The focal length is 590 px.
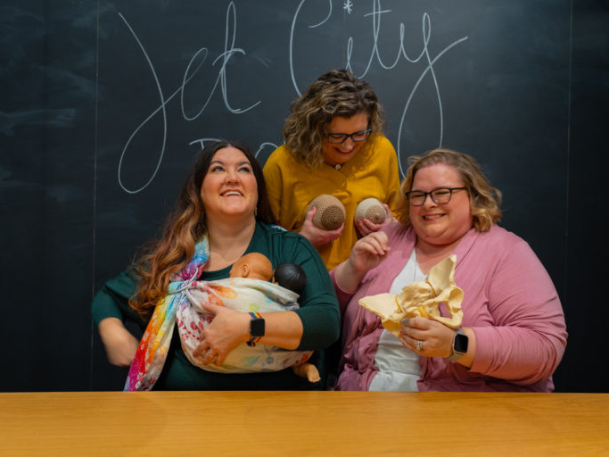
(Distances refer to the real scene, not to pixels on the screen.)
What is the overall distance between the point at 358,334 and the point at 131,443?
3.74 feet

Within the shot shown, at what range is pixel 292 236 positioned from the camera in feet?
7.42

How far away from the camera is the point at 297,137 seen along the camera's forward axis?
2.56 m

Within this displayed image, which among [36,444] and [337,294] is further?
[337,294]

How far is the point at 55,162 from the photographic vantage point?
121 inches

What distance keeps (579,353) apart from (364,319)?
1.75 meters

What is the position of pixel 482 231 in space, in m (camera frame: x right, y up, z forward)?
(0.69, -0.01, 2.27)

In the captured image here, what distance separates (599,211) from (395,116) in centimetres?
129

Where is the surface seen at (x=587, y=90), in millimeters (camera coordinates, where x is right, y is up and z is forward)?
(1592, 776, 3317)

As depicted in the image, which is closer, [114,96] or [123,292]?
[123,292]

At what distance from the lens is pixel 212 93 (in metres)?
3.13

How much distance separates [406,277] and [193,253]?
32.3 inches

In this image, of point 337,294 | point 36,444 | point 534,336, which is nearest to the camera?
point 36,444

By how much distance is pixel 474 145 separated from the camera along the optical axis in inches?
129

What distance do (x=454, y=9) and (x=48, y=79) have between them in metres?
2.21

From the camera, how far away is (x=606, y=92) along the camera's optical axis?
10.9ft

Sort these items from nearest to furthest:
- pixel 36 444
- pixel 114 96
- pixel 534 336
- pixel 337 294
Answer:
pixel 36 444, pixel 534 336, pixel 337 294, pixel 114 96

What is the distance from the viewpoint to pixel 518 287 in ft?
6.73

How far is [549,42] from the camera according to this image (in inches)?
129

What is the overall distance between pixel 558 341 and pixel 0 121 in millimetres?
2826

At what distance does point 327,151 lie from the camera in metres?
2.60

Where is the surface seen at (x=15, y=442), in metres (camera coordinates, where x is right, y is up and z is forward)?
(-0.64, -0.47, 1.29)

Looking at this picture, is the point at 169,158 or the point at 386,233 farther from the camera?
the point at 169,158
